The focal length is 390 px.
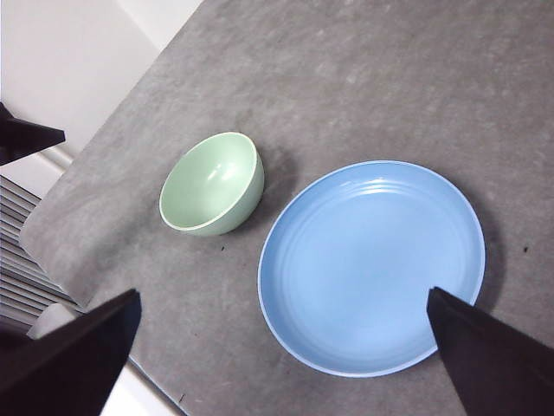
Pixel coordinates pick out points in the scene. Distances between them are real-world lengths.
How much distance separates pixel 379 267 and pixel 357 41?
34.1cm

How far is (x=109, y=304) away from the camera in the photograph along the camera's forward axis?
108 millimetres

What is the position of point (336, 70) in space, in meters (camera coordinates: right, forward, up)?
(0.070, 0.526, 0.183)

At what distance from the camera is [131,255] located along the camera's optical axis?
52.9 centimetres

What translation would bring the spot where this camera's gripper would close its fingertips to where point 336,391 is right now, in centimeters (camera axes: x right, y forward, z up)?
(4.1, 19.1, -11.8)

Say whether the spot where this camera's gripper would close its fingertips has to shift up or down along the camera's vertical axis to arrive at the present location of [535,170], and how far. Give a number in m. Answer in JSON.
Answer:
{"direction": "up", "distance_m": 0.060}

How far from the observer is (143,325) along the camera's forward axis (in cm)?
45.0

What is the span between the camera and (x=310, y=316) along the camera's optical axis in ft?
1.137

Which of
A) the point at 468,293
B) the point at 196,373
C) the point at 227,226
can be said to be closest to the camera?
the point at 468,293

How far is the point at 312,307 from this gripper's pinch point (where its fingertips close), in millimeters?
238

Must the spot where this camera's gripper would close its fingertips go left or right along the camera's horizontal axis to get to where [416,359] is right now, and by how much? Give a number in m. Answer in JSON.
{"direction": "right", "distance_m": 0.092}

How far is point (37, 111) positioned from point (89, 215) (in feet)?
2.780

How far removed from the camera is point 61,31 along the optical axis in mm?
1150

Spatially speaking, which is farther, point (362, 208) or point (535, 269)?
point (362, 208)

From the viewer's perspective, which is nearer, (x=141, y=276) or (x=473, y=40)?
(x=473, y=40)

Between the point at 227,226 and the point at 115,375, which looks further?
the point at 227,226

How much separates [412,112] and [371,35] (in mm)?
165

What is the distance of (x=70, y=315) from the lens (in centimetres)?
52.4

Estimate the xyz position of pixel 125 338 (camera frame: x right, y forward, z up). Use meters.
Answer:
(-0.046, 0.113, -0.038)

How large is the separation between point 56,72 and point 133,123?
692 mm

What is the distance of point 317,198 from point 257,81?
0.286m

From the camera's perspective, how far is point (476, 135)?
1.222 ft

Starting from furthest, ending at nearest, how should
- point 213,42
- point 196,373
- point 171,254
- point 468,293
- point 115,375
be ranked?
point 213,42, point 171,254, point 196,373, point 468,293, point 115,375

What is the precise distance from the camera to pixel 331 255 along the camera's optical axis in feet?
1.219

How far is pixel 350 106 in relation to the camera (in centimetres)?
47.6

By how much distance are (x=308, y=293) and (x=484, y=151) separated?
208mm

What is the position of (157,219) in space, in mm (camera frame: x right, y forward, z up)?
(-175, 544, -18)
